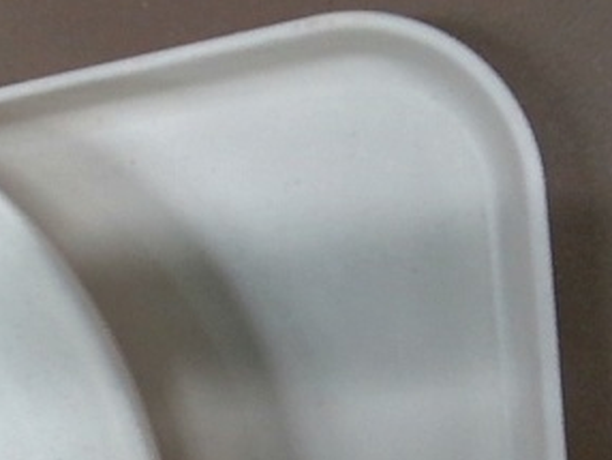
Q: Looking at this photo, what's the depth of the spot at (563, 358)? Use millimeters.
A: 149 millimeters.
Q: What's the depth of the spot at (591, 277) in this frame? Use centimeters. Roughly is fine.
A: 15 centimeters.
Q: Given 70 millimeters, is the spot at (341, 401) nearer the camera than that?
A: No.
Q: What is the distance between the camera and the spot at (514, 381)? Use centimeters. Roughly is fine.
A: 15 centimeters.
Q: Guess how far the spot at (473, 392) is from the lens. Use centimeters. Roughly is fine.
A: 15 centimeters.
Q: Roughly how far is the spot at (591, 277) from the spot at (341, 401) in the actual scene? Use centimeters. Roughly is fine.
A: 5 centimeters.
